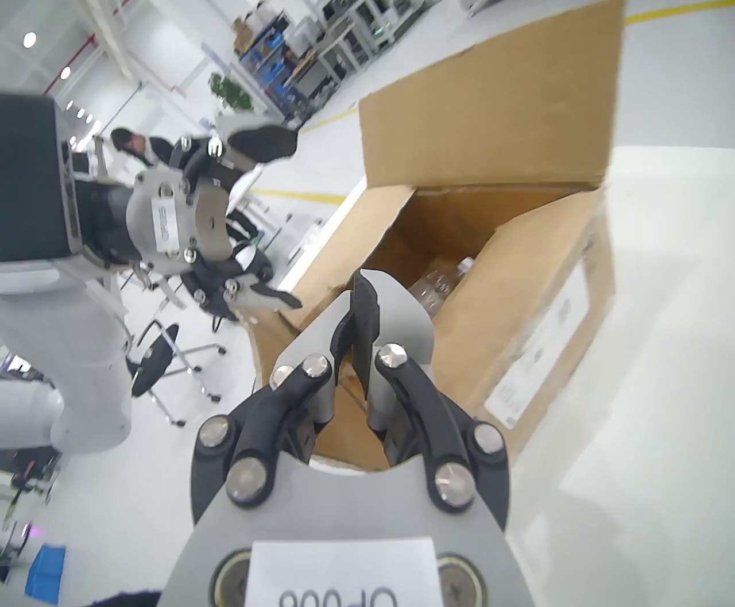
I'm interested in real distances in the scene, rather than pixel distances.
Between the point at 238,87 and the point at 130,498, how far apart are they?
711.5 cm

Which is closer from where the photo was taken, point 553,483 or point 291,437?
point 291,437

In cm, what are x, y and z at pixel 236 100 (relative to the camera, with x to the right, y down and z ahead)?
(-261.2, -425.1, 587.7)

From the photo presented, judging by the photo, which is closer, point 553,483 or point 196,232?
point 196,232

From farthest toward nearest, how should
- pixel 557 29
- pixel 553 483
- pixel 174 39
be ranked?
pixel 174 39 > pixel 553 483 > pixel 557 29

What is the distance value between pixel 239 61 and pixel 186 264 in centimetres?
725.3

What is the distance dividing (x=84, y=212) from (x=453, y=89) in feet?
1.130

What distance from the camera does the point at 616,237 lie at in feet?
0.996

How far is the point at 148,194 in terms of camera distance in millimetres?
180

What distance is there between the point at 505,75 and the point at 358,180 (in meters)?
2.238

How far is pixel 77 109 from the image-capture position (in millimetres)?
5608

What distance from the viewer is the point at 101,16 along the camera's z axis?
4485 mm

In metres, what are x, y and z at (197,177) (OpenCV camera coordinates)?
(-0.107, -0.079, 0.184)

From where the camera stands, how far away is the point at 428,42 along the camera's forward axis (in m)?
2.985

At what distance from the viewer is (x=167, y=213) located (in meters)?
0.184

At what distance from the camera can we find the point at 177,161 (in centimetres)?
18.7

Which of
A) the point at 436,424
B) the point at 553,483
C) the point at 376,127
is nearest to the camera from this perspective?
the point at 436,424

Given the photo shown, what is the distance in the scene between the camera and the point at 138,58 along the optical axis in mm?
5511

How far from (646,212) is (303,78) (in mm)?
5864

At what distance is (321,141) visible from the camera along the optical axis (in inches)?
143.26

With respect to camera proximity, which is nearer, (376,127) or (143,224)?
(143,224)

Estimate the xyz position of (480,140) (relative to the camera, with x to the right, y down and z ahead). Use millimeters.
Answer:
(130, -159, 277)

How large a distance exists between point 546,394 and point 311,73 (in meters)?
6.011
